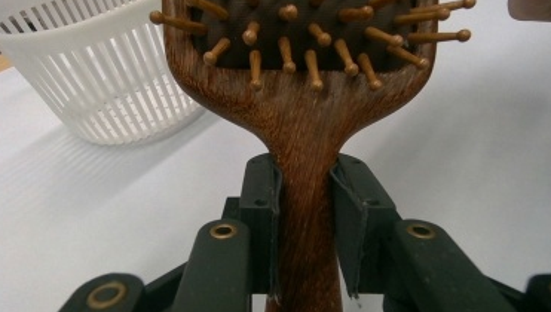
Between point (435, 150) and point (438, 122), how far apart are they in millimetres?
29

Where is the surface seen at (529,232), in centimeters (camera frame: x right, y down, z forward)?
(13.8, 4.2, 17.5)

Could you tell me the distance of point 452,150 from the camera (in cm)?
21.8

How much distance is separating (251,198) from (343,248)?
0.092ft

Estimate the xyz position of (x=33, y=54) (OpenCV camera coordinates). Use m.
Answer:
(-0.135, -0.057, 0.178)

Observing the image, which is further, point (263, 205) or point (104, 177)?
point (104, 177)

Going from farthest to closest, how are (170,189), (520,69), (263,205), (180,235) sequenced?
(520,69)
(170,189)
(180,235)
(263,205)

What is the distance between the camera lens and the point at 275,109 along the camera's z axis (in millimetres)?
91

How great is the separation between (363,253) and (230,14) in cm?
7.0

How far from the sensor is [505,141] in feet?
0.721

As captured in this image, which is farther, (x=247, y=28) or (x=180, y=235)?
(x=180, y=235)

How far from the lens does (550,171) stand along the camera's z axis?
20.1 cm

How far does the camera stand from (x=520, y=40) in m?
0.301

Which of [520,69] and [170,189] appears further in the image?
[520,69]

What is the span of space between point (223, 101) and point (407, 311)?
6.8 cm

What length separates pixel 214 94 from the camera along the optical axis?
0.296 feet

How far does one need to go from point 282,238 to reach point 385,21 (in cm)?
6.5

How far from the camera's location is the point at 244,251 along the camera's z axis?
62 millimetres

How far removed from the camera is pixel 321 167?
0.092 metres

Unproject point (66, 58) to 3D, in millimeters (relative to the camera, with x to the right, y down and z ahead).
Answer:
(-124, -57, 188)

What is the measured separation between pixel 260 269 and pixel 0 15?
23.7 cm

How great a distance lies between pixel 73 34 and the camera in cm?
17.5

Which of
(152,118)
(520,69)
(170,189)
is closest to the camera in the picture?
(170,189)
